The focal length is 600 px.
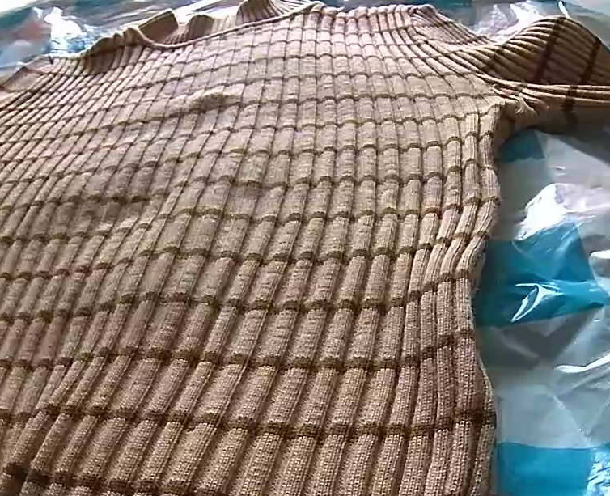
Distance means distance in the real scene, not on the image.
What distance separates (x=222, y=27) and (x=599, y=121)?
0.29 metres

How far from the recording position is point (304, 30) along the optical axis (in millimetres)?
425

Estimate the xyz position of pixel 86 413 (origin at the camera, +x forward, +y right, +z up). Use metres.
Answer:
(0.193, -0.076, -0.055)

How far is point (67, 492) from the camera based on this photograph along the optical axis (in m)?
0.17

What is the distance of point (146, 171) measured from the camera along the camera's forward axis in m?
0.31

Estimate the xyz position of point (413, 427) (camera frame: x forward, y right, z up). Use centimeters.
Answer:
(17.2, 3.2, -5.3)

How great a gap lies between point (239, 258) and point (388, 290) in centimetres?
6.5

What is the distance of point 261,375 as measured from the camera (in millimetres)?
196

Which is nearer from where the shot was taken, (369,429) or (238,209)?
(369,429)

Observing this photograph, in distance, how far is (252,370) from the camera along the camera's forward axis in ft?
0.66

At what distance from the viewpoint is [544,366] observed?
7.56 inches

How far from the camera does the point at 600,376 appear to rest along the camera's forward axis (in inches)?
7.10

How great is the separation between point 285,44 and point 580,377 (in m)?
0.30

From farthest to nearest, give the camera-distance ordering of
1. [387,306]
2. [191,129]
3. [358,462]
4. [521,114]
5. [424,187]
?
[191,129], [521,114], [424,187], [387,306], [358,462]

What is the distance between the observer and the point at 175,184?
294 mm

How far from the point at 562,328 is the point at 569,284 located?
0.076ft

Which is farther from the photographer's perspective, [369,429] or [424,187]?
[424,187]

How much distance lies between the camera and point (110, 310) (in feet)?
0.78

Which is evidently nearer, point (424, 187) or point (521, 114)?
point (424, 187)

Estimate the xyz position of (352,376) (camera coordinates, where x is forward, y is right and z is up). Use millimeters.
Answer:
(190, 15, -41)

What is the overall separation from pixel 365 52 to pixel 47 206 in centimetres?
21.9

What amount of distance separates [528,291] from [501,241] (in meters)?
0.03

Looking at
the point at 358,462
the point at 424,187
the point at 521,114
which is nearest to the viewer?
the point at 358,462
